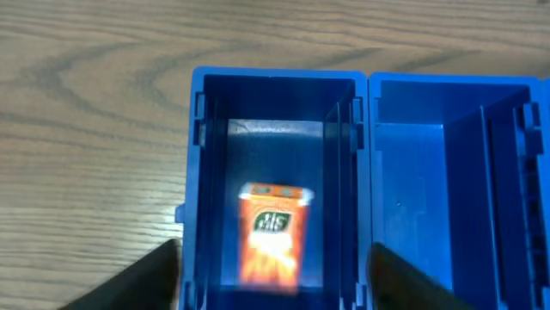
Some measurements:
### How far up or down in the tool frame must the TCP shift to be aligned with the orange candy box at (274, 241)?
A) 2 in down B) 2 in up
A)

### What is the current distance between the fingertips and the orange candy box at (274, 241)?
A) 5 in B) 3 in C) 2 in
B)

